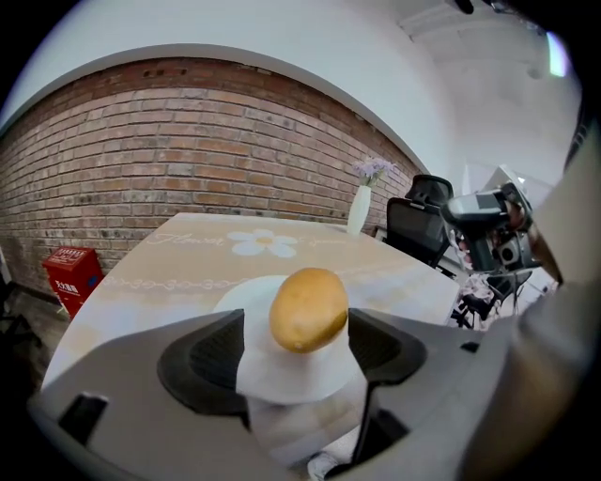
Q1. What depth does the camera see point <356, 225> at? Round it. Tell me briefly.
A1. Looks like 59 centimetres.

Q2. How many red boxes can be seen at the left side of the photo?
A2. One red box

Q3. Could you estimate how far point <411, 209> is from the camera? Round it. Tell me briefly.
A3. About 75 centimetres from the camera.

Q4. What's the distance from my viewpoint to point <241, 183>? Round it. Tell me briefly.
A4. 61 centimetres.

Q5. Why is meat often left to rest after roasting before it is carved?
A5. Resting helps the meat hold on to its juices when it is cut.

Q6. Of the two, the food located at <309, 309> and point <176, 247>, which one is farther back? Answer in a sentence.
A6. Point <176, 247> is the more distant one.

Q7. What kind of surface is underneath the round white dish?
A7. It is on a table with a pale covering that has a white flower design.

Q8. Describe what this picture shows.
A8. A gripper's dark jaws point toward a yellowish-brown oval food item on a white plate, with a brick wall, a vase of purple flowers and a black chair beyond.

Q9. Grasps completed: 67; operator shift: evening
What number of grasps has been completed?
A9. 67 grasps

